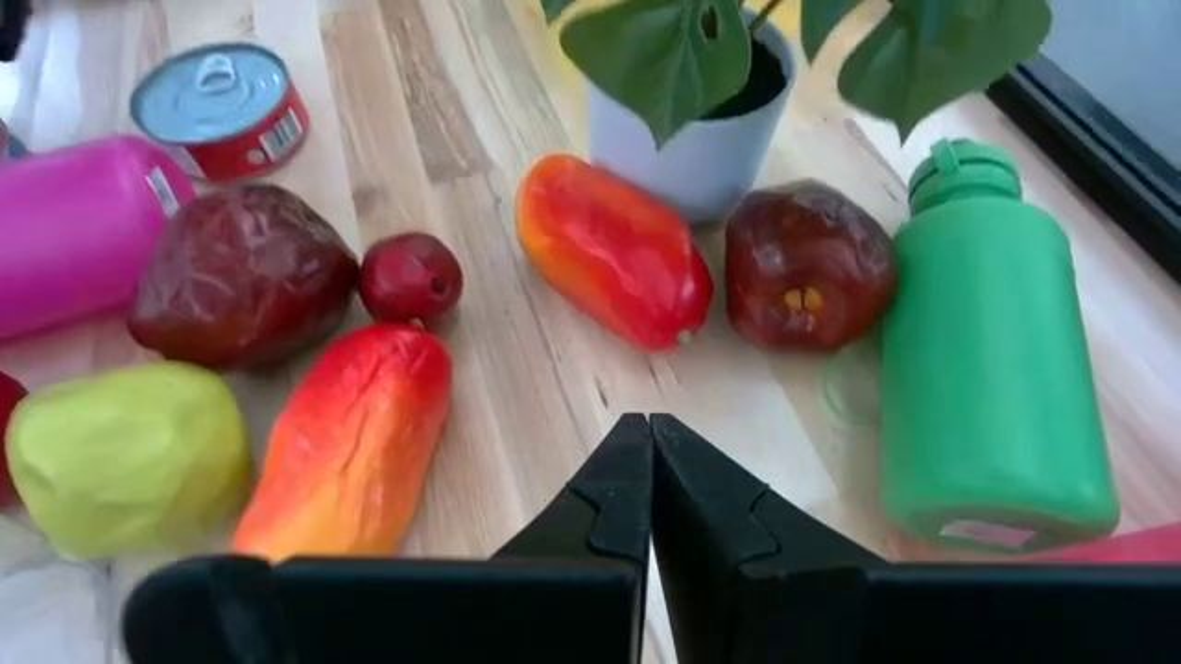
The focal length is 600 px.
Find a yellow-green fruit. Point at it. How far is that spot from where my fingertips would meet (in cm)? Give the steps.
Where the fingertips would meet: pixel (648, 437), depth ≈ 10.9 cm
Yellow-green fruit: pixel (130, 445), depth ≈ 19.8 cm
Forward = object depth − fingertip depth = 19.8 − 10.9 = 8.9 cm
Right of the fingertips ≈ -16.3 cm
Down from the fingertips ≈ 1.8 cm
Total distance = √(forward² + right² + down²) = √(8.9² + (-16.3)² + 1.8²) = 18.7 cm
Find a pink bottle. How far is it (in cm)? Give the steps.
Location: (93, 194)
Opposite edges: (70, 149), (107, 309)
Span in the image = √((107 − 70)² + (309 − 149)²) = 164 px
Real span ≈ 7.2 cm
Distance = focal length × real span ÷ span in the image = 600 × 7.2 ÷ 164 = 26.3 cm
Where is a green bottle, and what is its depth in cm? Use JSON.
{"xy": [999, 486], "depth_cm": 20.2}
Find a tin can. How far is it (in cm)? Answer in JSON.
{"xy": [218, 109], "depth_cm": 33.3}
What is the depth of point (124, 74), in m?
0.393
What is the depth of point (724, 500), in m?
0.071
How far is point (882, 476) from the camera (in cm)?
23.7
